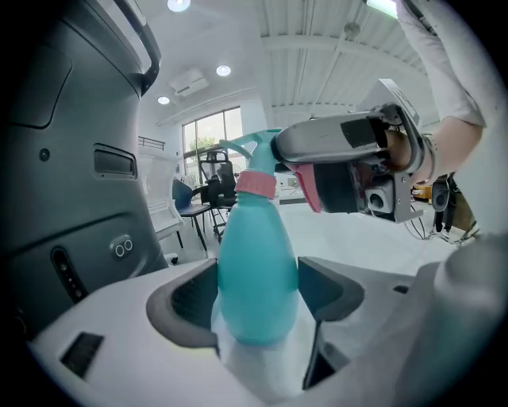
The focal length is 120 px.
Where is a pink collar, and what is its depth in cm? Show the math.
Position in the image: (255, 185)
Endpoints: (237, 180), (275, 187)
Size in the image = sqrt((275 - 237)**2 + (187 - 180)**2) = 39 px
True size ~ 3.2 cm
Depth = focal length * true size / size in the image = 120 * 3.2 / 39 = 9.8 cm
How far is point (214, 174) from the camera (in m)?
1.578
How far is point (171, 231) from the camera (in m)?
0.704
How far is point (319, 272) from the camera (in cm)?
7.3
